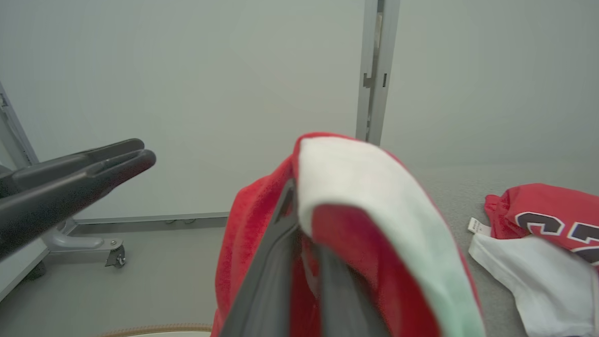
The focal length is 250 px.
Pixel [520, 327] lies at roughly 0.22m from the camera.
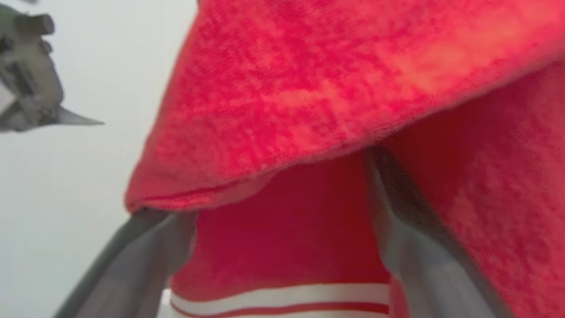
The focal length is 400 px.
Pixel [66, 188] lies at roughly 0.55m from the camera.
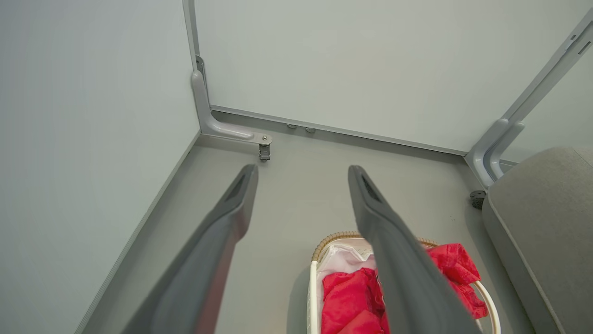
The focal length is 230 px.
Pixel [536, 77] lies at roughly 0.61m from the camera.
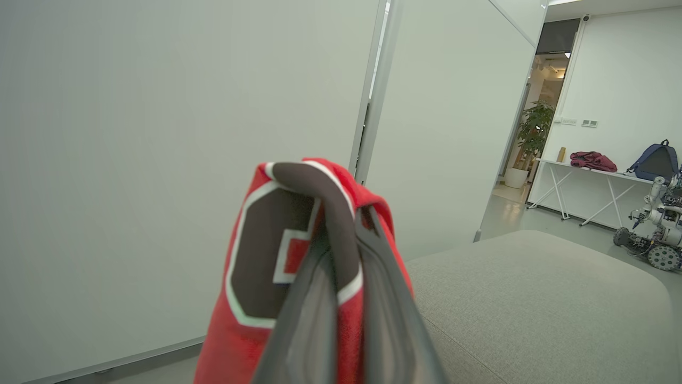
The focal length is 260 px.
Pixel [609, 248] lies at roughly 2.65m from the camera.
